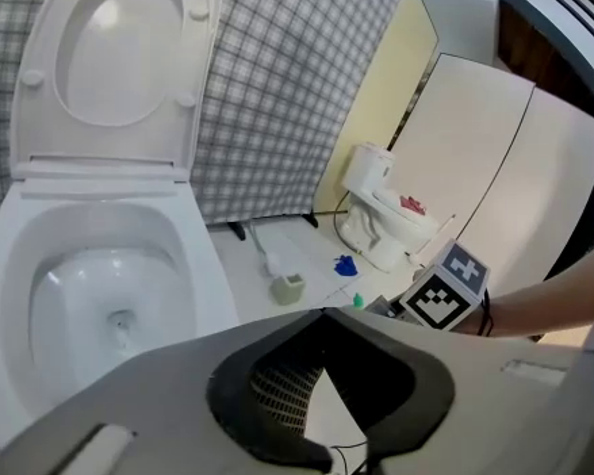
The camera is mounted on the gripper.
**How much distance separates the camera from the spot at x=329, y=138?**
1058 mm.

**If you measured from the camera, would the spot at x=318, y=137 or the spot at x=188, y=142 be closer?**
The spot at x=188, y=142.

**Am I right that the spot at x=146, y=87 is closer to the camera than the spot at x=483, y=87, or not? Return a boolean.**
True

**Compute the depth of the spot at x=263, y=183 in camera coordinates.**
978 mm.

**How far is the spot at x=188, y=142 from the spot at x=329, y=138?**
868 mm.

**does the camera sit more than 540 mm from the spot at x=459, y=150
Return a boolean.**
True

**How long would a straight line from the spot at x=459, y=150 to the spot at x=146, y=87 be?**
1874 mm.

